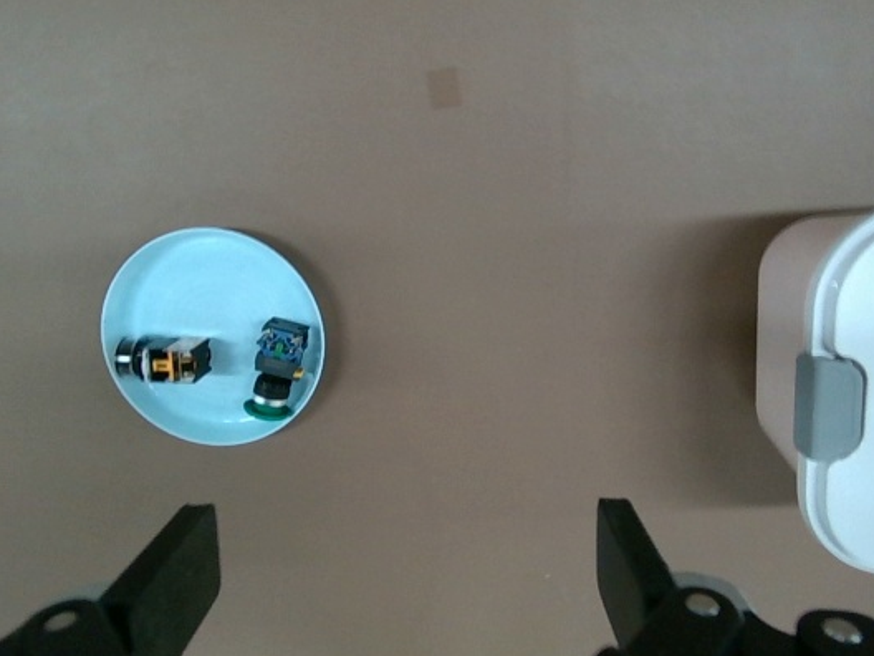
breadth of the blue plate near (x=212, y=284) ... 18 cm
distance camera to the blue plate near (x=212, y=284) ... 53 cm
